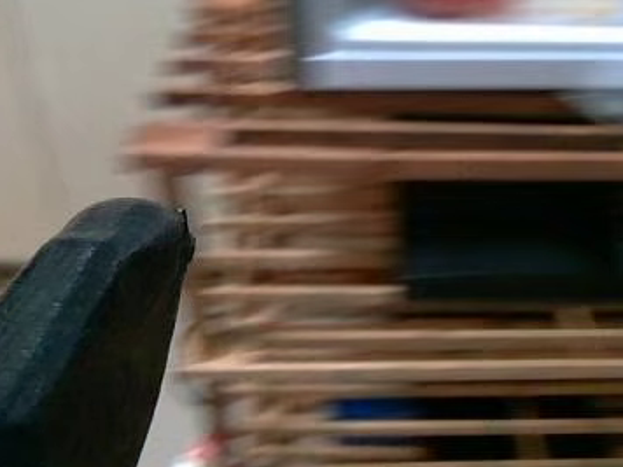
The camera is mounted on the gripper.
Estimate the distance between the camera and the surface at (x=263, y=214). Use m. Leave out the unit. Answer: 0.762
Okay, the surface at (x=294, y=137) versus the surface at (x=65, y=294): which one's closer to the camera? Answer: surface at (x=65, y=294)
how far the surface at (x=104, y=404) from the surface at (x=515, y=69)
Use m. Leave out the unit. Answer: 0.379
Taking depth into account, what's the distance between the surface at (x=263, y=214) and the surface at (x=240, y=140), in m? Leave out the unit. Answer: 0.357
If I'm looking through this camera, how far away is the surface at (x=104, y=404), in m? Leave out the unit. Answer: 0.074
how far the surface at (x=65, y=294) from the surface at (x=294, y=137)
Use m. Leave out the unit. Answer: 0.337
